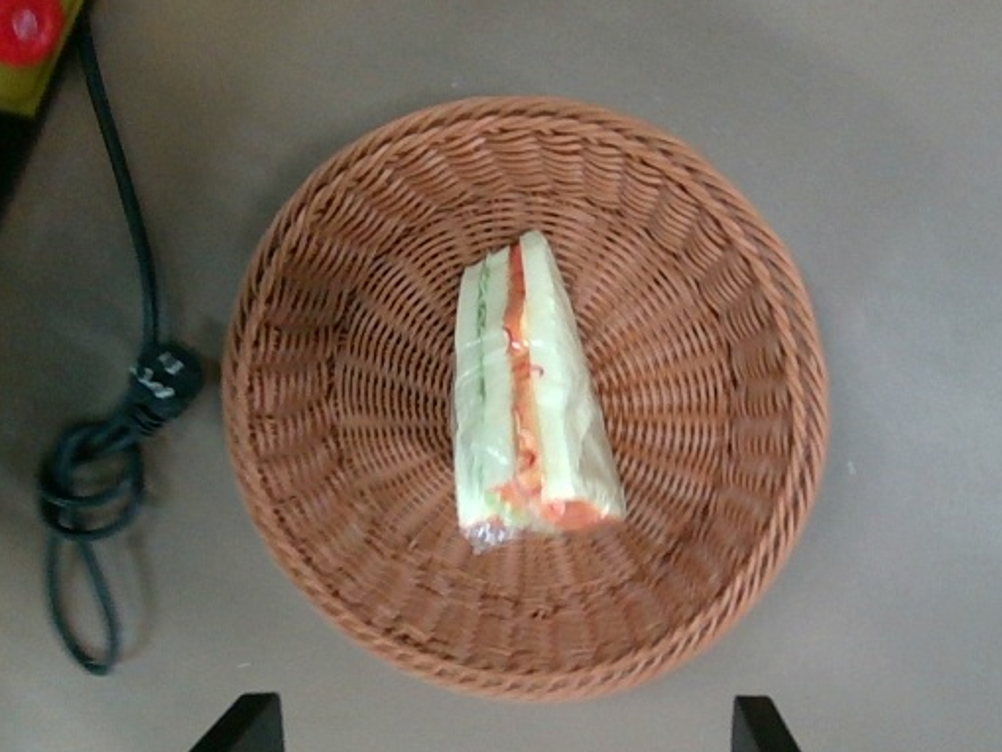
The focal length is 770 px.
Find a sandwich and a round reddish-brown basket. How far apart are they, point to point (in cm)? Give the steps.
Sandwich: pixel (530, 400), depth: about 31.5 cm
Round reddish-brown basket: pixel (331, 274), depth: about 38.7 cm
Difference across the image: about 12.6 cm
Depth difference = 38.7 - 31.5 = 7.2 cm
Distance = sqrt(difference across the image^2 + depth difference^2) = sqrt(12.6^2 + 7.2^2) = 14.5 cm
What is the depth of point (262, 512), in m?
0.391
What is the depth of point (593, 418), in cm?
34.7
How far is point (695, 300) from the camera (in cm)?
38.2
